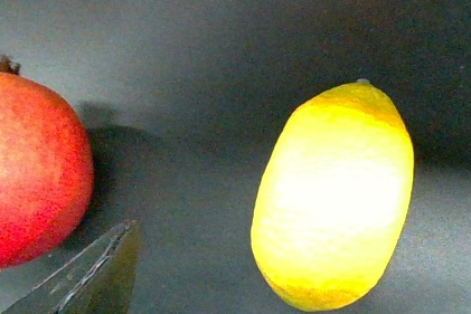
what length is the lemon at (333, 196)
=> about 82 mm
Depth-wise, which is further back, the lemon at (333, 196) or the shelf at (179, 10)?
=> the shelf
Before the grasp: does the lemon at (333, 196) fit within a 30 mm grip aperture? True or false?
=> false
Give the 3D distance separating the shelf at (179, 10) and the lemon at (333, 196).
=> about 154 mm
